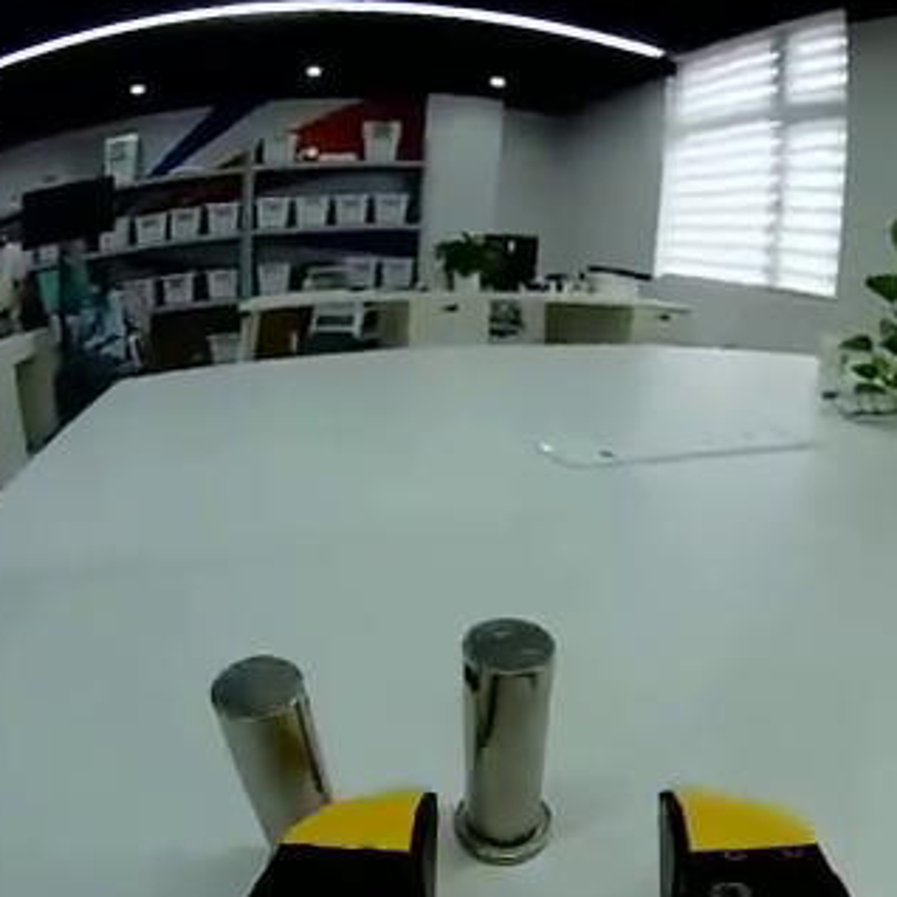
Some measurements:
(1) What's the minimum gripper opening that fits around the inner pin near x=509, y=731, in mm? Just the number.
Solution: 18
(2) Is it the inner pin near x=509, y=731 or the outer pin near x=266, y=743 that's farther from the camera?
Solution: inner pin
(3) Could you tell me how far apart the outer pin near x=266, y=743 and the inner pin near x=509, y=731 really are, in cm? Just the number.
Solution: 5.1
